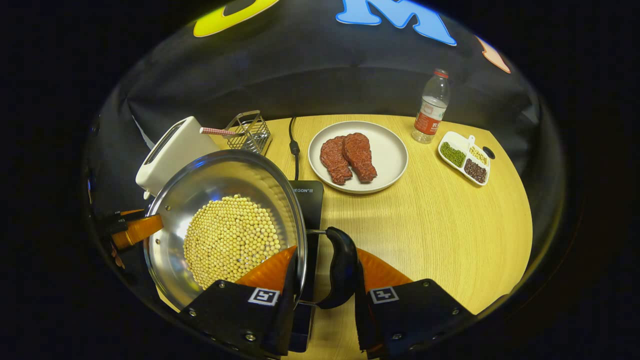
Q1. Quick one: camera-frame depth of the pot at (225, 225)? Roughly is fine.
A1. Depth: 20 centimeters.

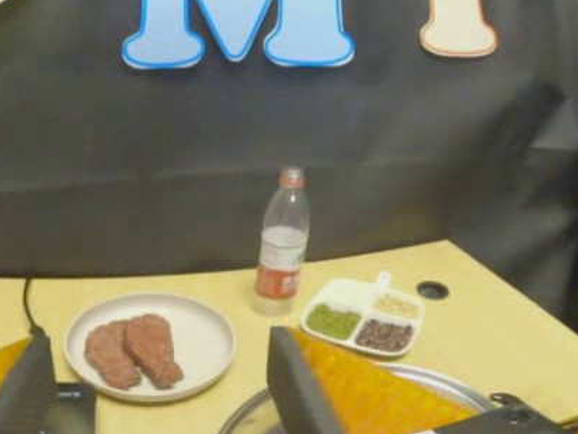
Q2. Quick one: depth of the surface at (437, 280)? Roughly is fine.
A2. Depth: 74 centimeters.

